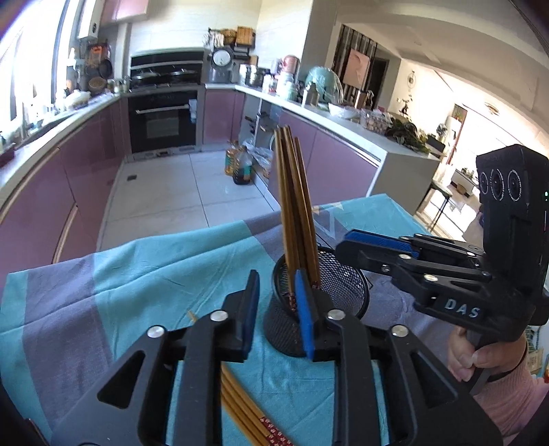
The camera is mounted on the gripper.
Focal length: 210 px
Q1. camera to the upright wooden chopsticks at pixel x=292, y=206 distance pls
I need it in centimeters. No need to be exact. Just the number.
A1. 18

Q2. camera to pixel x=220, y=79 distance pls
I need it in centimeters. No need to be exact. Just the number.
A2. 178

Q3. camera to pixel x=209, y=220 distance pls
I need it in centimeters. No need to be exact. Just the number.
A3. 140

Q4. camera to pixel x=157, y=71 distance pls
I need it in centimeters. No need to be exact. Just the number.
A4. 155

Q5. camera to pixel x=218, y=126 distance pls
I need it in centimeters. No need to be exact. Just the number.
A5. 206

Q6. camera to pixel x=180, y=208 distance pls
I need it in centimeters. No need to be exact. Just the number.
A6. 143

